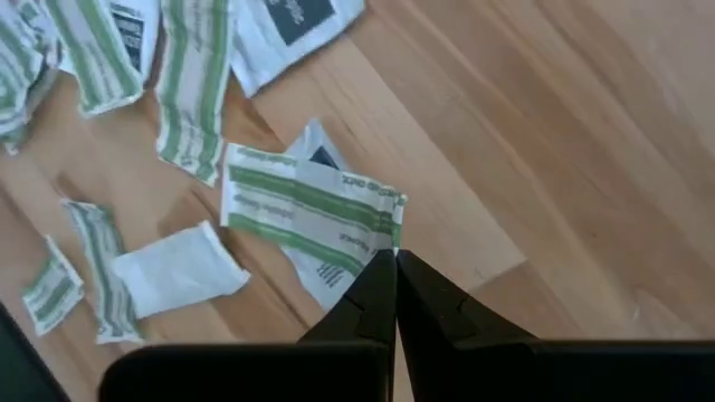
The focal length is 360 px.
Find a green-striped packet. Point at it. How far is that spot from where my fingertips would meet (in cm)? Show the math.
Where the fingertips would meet: at (400, 263), depth ≈ 10.9 cm
Green-striped packet: at (93, 219), depth ≈ 19.2 cm
Ahead = object depth − fingertip depth = 19.2 − 10.9 = 8.3 cm
Right of the fingertips ≈ -15.6 cm
Down from the fingertips ≈ -0.9 cm
Distance = √(ahead² + right² + down²) = √(8.3² + (-15.6)² + (-0.9)²) = 17.7 cm
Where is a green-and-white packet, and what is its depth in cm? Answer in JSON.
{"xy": [318, 208], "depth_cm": 13.3}
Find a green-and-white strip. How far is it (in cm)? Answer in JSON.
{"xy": [197, 18], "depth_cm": 13.6}
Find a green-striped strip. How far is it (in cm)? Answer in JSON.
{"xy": [269, 232], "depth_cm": 14.6}
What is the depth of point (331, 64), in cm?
12.1
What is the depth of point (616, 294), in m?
0.101
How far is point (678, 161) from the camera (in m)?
0.090
